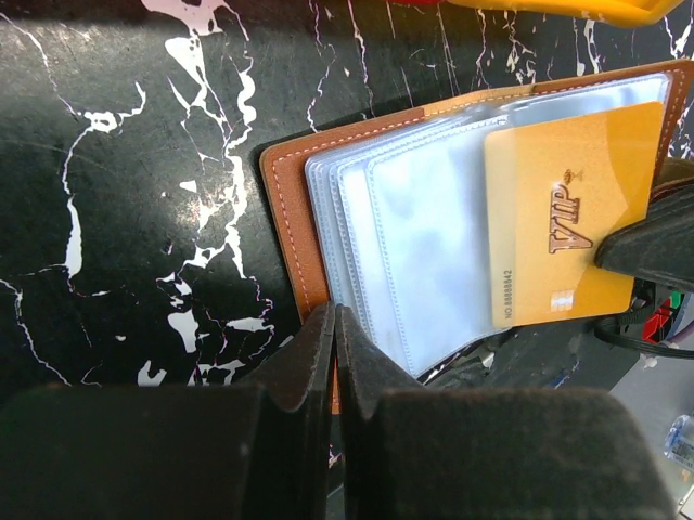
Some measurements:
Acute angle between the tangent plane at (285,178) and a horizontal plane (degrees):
15°
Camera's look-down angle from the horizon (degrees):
52°
